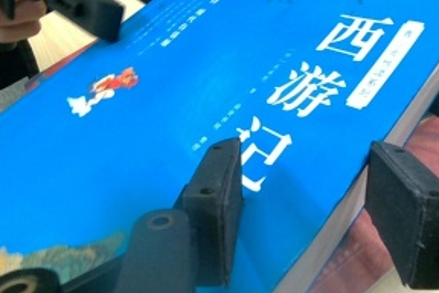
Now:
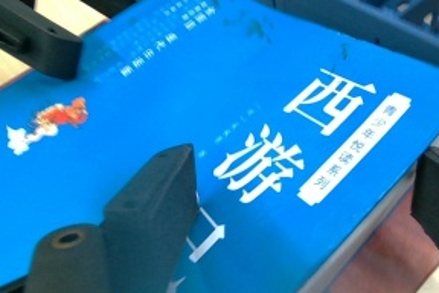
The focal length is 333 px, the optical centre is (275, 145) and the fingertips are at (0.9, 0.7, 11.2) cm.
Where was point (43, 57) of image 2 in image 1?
[93, 19]
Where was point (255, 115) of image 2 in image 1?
[292, 56]
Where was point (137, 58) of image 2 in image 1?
[174, 32]
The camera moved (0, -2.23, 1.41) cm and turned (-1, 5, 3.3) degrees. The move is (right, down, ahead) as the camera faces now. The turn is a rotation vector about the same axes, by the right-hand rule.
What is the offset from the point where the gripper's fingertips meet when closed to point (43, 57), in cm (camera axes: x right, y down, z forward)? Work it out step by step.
Match in image 1: (93, 19)
Lens distortion: small
Corrected for the turn = (93, 19) rotated by (1, -5, -3.3) degrees = (44, 17)
Parallax in y = 17 − 57 = -40 px
Pixels from centre = 17 − 145 = -128 px
Depth = (focal length × move down − pixels from centre × move ahead) / parallax = (333 × (-2.23) − (-128) × 1.41) / (-40) = (-742.59 − (-180.48)) / (-40) = -562.11 / (-40) = 14.1 cm
Right of the camera = (x − centre x) × depth / focal length = (43 − 275) × 14.1 / 333 = -9.8 cm
Down from the camera = (y − centre y) × depth / focal length = (57 − 145) × 14.1 / 333 = -3.7 cm
Offset = (right, down, depth) − fingertips = (-9.8, -3.7, 14.1) − (0.9, 0.7, 11.2) = (-10.7, -4.4, 2.9) cm
Between the fingers? no
